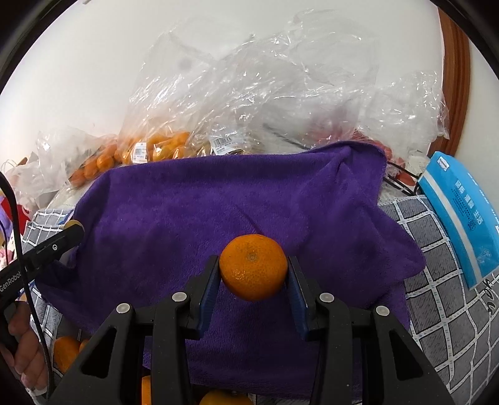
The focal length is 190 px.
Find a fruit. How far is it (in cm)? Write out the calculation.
Pixel: (253, 262)
Edge pixels: (220, 273), (287, 261)
Span in pixels = sqrt((287 - 220)^2 + (273 - 261)^2) = 68 px
Real span: about 3.7 cm
Distance from the camera = focal length * real span / span in pixels = 190 * 3.7 / 68 = 10.3 cm
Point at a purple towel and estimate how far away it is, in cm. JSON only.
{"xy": [153, 221], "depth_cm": 18.8}
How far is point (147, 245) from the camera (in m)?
0.166
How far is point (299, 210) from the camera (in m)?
0.175
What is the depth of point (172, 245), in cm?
16.5
